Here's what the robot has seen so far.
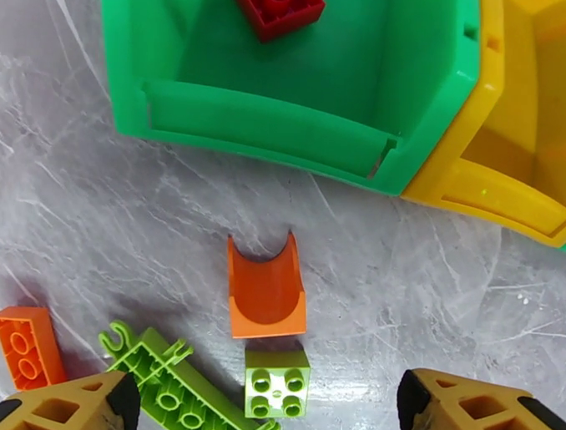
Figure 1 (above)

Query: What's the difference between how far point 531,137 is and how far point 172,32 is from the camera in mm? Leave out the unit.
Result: 50
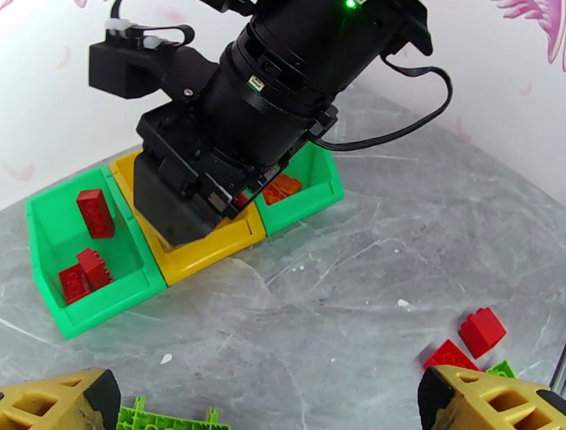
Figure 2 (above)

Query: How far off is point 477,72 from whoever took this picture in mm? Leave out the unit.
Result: 603
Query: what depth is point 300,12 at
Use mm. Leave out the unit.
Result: 121
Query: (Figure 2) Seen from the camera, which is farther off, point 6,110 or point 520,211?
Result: point 520,211
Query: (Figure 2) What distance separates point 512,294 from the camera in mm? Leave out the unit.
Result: 358
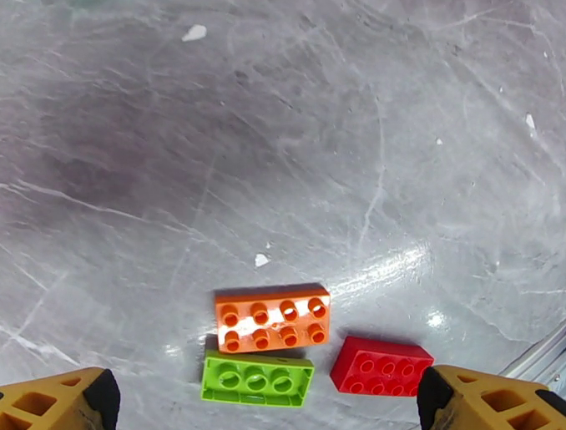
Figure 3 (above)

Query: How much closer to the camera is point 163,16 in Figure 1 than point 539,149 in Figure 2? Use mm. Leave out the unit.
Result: 442
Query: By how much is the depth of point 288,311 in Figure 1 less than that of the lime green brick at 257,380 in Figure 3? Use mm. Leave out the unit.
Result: 51
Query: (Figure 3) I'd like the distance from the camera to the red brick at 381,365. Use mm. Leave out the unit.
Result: 193
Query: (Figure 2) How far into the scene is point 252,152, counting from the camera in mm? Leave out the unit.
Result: 173
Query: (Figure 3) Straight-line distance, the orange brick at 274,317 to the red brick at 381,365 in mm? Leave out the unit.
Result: 74
